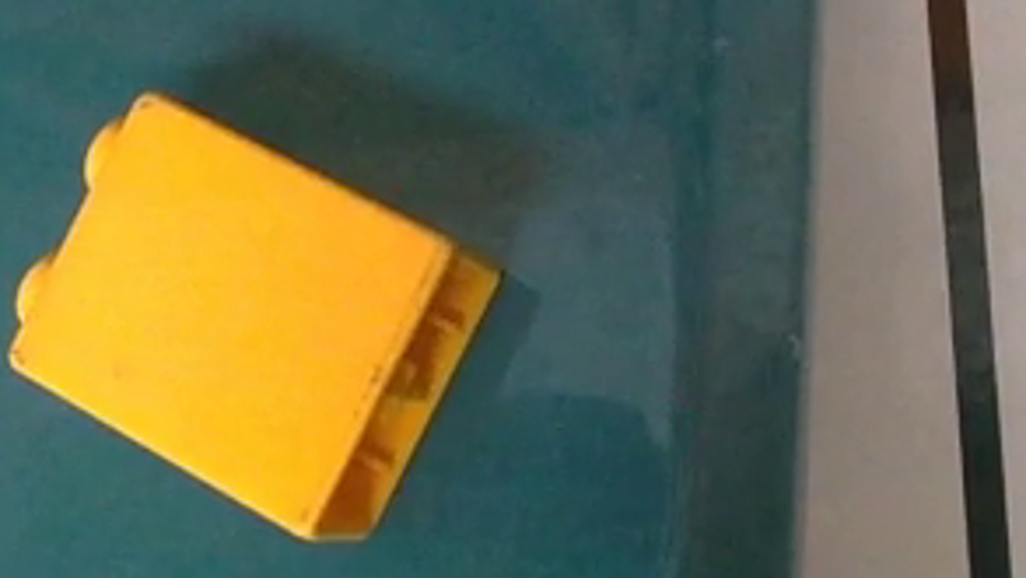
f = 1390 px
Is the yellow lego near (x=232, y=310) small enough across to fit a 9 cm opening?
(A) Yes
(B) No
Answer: A
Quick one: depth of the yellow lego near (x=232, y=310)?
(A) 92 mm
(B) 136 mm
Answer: B
